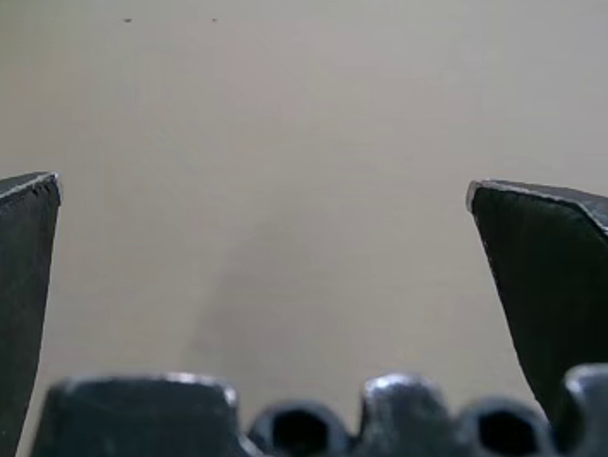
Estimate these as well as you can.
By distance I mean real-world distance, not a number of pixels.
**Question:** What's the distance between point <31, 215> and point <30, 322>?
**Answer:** 1.4 centimeters

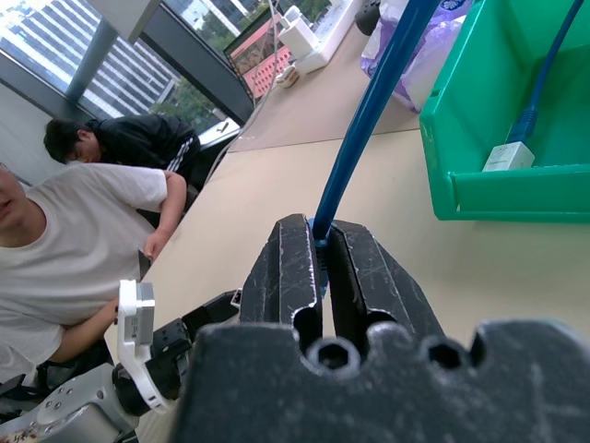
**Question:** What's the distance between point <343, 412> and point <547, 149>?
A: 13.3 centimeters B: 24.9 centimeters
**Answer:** B

